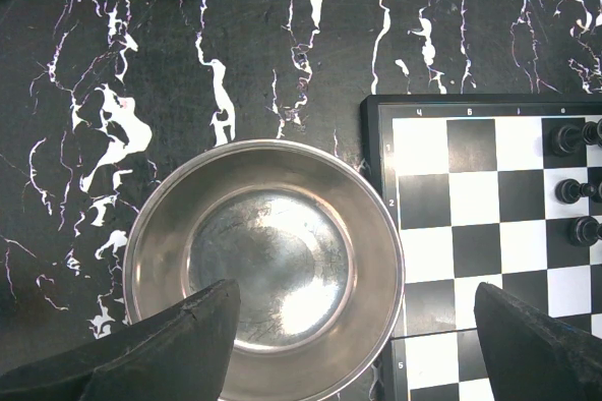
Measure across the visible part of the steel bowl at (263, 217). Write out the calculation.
True span ≈ 13.8 cm
Edges: (169, 176), (369, 365)
Apparent span = √((369 - 169)² + (365 - 176)²) = 275 px
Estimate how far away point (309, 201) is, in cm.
25.7
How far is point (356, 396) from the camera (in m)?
0.275
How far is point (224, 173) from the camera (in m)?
0.230
